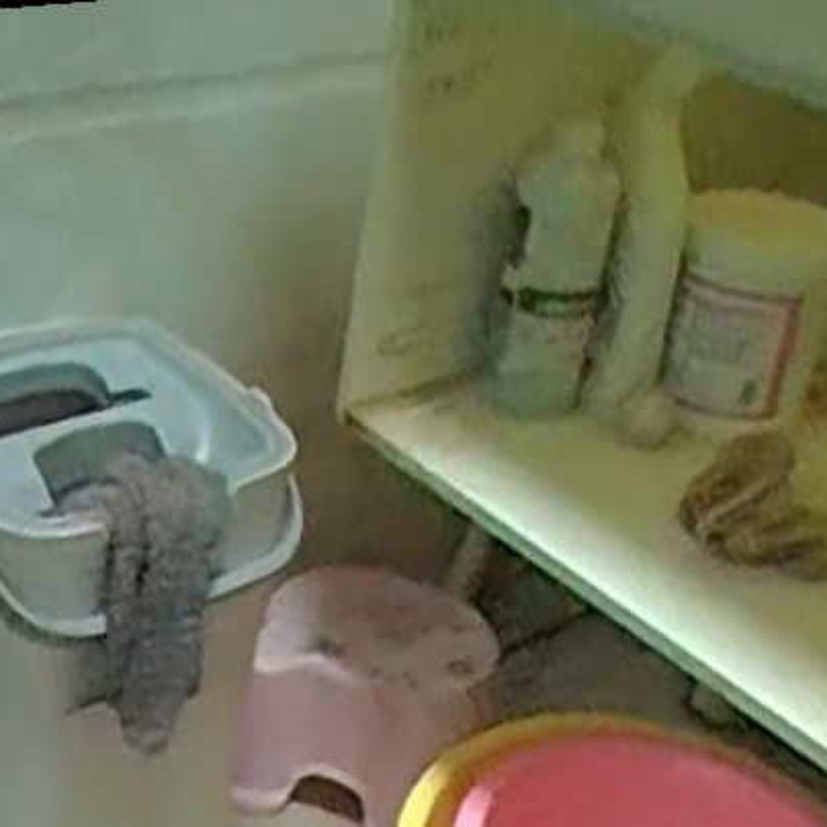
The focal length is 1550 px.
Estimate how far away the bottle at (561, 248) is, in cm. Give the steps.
Edges: (578, 116), (536, 417)
Real span ≈ 19.4 cm
Apparent span = √((578 − 536)² + (417 − 116)²) = 304 px
Distance from the camera = focal length × real span / apparent span = 1550 × 19.4 / 304 = 98.9 cm
